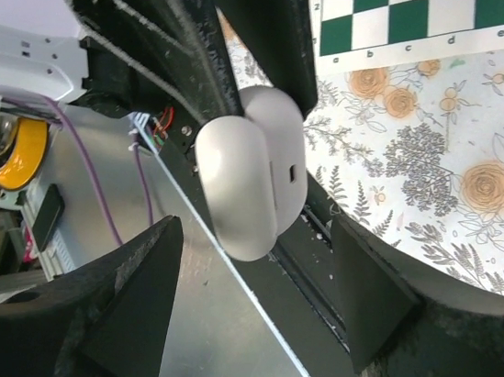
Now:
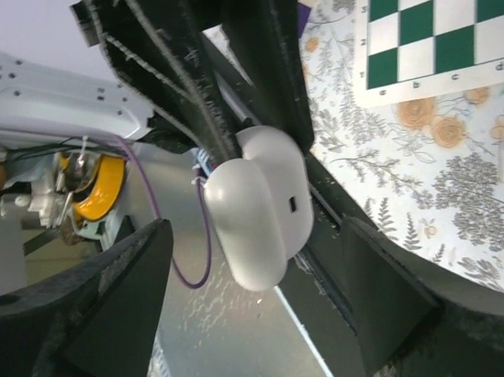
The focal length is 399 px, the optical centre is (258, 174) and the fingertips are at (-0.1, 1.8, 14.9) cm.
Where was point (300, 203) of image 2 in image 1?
[299, 172]
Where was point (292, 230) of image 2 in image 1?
[286, 202]
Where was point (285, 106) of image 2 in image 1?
[288, 63]
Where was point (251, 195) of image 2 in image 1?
[250, 162]
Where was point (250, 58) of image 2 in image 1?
[240, 6]
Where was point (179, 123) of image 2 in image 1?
[162, 80]
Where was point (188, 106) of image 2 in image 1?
[176, 59]
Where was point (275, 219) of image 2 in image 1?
[270, 189]
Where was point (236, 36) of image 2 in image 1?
out of view
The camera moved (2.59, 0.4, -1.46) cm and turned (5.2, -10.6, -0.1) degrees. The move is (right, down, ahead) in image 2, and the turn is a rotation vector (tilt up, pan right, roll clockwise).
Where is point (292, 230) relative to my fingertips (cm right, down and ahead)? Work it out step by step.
Match in image 1: (286, 202)
Lens distortion: small
Without the rotation = (286, 202) rotated by (-5.2, 10.6, 0.1) degrees = (363, 240)
Disparity in x = 363 - 292 = 71 px
Pixels from centre = 363 - 258 = 105 px
Depth = (focal length * move right - pixels from centre * move ahead) / disparity = (399 * 2.59 - 105 * (-1.46)) / 71 = (1033.41 - (-153.3)) / 71 = 1186.71 / 71 = 16.7 cm
Right of the camera = (x - centre x) * depth / focal length = (292 - 258) * 16.7 / 399 = 1.4 cm
Down from the camera = (y - centre y) * depth / focal length = (230 - 174) * 16.7 / 399 = 2.3 cm
Offset = (right, down, depth) - fingertips = (1.4, 2.3, 16.7) - (-0.1, 1.8, 14.9) = (1.5, 0.5, 1.8) cm
Would closing now pinch that exact spot? maybe
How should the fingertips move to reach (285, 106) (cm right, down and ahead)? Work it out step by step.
Match in image 1: (288, 63)
Lens distortion: small
Without the rotation = (288, 63) rotated by (-5.2, 10.6, 0.1) degrees = (363, 99)
Disparity in x = 363 - 285 = 78 px
Pixels from centre = 363 - 258 = 105 px
Depth = (focal length * move right - pixels from centre * move ahead) / disparity = (399 * 2.59 - 105 * (-1.46)) / 78 = (1033.41 - (-153.3)) / 78 = 1186.71 / 78 = 15.2 cm
Right of the camera = (x - centre x) * depth / focal length = (285 - 258) * 15.2 / 399 = 1.0 cm
Down from the camera = (y - centre y) * depth / focal length = (106 - 174) * 15.2 / 399 = -2.6 cm
Offset = (right, down, depth) - fingertips = (1.0, -2.6, 15.2) - (-0.1, 1.8, 14.9) = (1.1, -4.4, 0.3) cm
Would closing now pinch that exact spot? no
